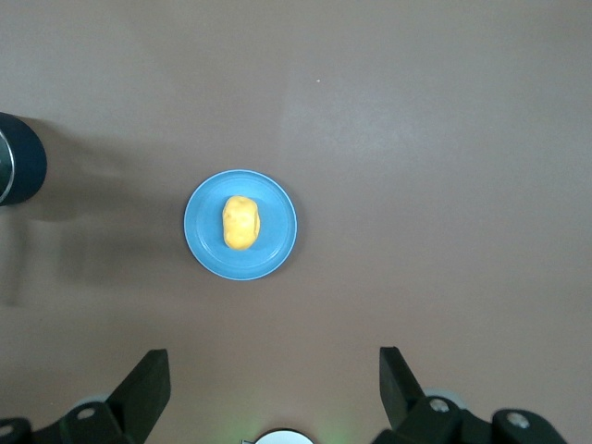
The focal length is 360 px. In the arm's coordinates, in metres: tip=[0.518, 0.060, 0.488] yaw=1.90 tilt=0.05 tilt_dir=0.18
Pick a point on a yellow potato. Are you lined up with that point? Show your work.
Yellow potato: pixel (241, 221)
Where the gripper would land: (291, 211)
Gap right in the image ≈ -0.083 m
Gap up in the image ≈ -0.010 m
Image right, in the arm's axes = (cos(yaw), sin(yaw)) = (cos(1.90), sin(1.90)) = (-0.323, 0.946)
Image up, in the arm's axes = (-sin(yaw), cos(yaw)) = (-0.946, -0.323)
Move = gap right × image right + gap up × image up = -0.083 × (-0.323, 0.946) + (-0.010) × (-0.946, -0.323) = (0.036, -0.075) m
Target = tip + move = (0.518, 0.060) + (0.036, -0.075) = (0.554, -0.015) m
Distance to move = √(0.036² + (-0.075)²) = 0.083 m
Lined up (within 0.02 m)? 0.083 ≥ 0.02, so no
